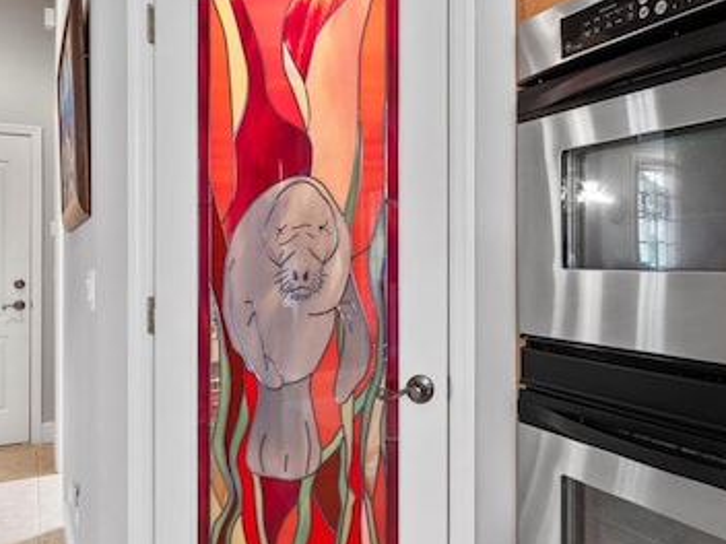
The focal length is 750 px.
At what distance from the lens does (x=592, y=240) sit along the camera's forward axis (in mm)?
1210

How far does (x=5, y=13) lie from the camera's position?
5.17m

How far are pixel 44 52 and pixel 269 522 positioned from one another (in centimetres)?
446

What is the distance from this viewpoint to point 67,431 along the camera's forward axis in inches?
130

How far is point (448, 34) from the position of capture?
1664 mm

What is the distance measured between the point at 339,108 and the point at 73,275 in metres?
1.61

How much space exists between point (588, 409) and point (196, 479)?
41.5 inches

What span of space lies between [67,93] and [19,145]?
2761mm

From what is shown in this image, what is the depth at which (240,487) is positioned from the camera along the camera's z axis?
181 cm

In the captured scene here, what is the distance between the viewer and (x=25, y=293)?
5230mm

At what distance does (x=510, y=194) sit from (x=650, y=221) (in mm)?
511

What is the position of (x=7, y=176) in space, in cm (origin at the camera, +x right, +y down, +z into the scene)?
(-239, -63, 519)

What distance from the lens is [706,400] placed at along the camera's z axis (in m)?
0.97

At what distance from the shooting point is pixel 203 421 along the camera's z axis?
184cm

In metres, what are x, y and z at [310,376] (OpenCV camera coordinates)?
(-0.12, 0.25, 1.76)

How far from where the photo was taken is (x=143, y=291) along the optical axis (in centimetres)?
187

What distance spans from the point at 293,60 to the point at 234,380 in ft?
2.54

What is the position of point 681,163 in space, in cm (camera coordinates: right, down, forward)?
(44, -15, 104)
